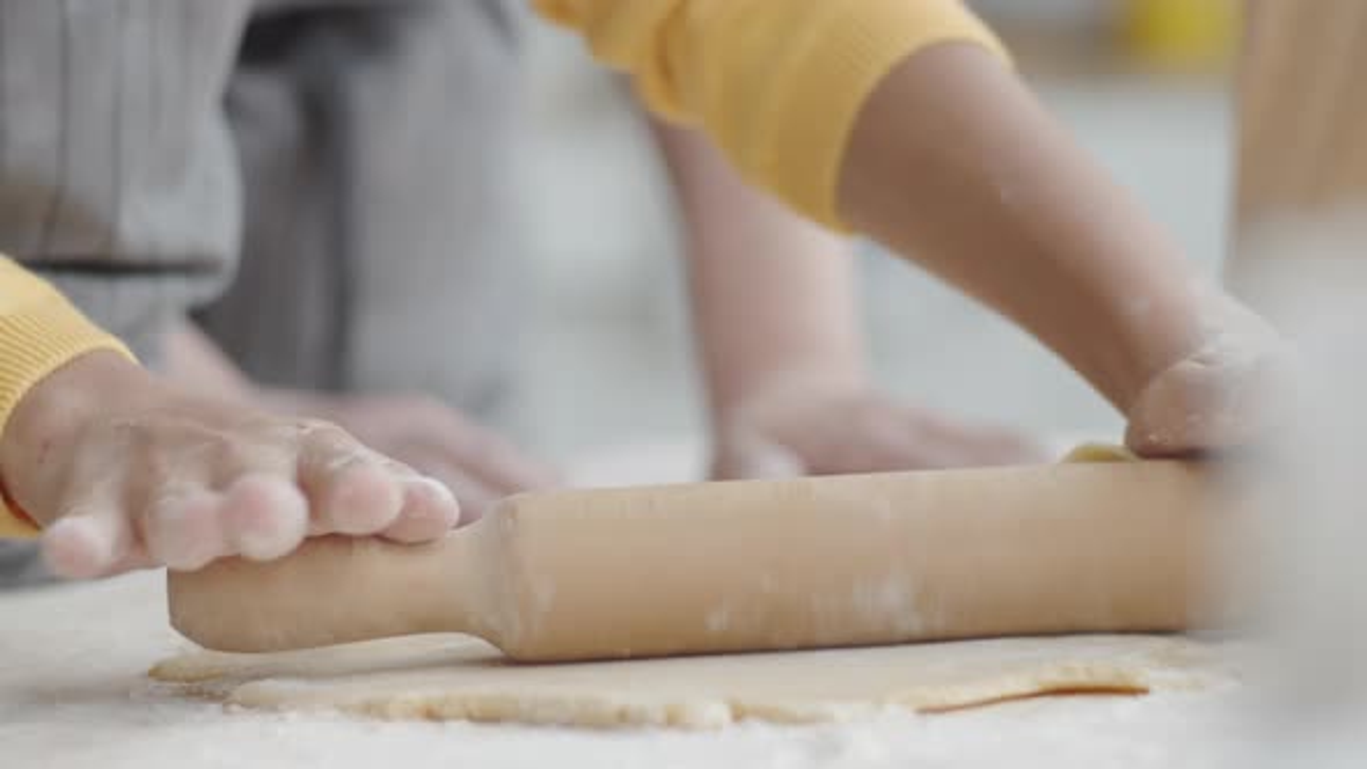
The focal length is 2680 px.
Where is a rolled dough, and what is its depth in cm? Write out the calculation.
Pixel: (689, 682)
Opposite edges: (151, 672), (1226, 672)
Span in the image = 1226 - 151 = 1075 px
Real span ≈ 31.1 cm
Depth = focal length * real span / span in the image = 2680 * 31.1 / 1075 = 77.5 cm
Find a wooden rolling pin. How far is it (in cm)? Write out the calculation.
Pixel: (754, 564)
Opposite edges: (170, 601), (1236, 508)
Span in the image = sqrt((1236 - 170)^2 + (601 - 508)^2) = 1070 px
Real span ≈ 31.9 cm
Depth = focal length * real span / span in the image = 2680 * 31.9 / 1070 = 79.9 cm
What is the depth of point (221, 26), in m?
1.046
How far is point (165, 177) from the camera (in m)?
1.074
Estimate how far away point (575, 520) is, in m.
0.798
